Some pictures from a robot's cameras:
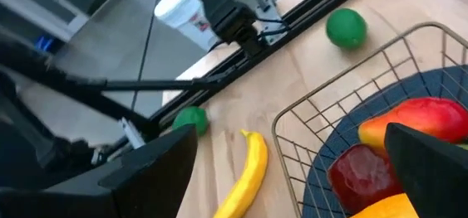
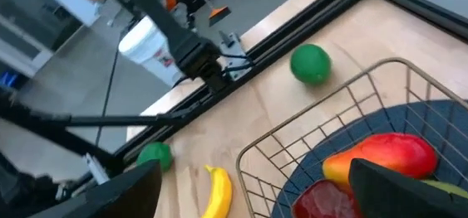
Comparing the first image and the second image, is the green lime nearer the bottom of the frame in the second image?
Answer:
Yes
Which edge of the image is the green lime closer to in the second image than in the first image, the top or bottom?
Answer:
Bottom
